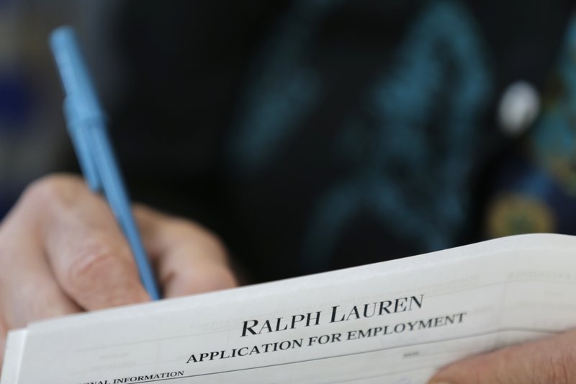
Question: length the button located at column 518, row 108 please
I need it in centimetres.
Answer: 2.4 cm.

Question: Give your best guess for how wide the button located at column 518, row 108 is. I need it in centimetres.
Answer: 1.7 cm.

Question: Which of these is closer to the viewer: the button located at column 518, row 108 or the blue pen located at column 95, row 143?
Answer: The blue pen.

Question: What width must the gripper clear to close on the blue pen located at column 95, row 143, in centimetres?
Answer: 1.2 cm.

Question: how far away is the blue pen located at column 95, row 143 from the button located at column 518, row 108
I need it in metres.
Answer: 0.179 m.

